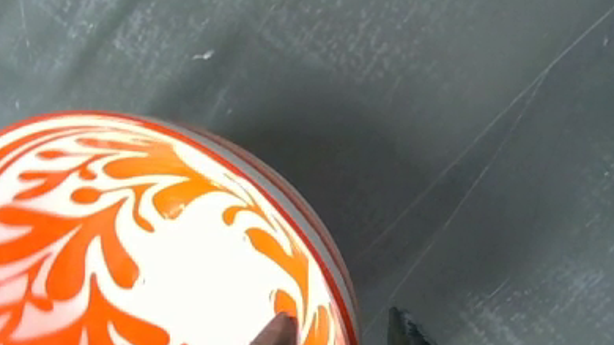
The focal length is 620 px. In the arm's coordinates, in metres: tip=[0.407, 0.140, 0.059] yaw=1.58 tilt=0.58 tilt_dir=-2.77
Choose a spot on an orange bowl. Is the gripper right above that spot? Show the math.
Orange bowl: pixel (112, 252)
Going straight down, the gripper lands at: (376, 264)
Error right in the image ≈ -0.078 m
Error up in the image ≈ 0.003 m
Image right, in the arm's axes = (cos(yaw), sin(yaw)) = (cos(1.58), sin(1.58)) = (-0.009, 1.000)
Image up, in the arm's axes = (-sin(yaw), cos(yaw)) = (-1.000, -0.009)
Move = error right × image right + error up × image up = -0.078 × (-0.009, 1.000) + 0.003 × (-1.000, -0.009) = (-0.002, -0.078) m
Goal = tip + move = (0.407, 0.140) + (-0.002, -0.078) = (0.405, 0.062) m
Length of the move = √((-0.002)² + (-0.078)²) = 0.078 m
Lined up (within 0.02 m)? 0.078 ≥ 0.02, so no
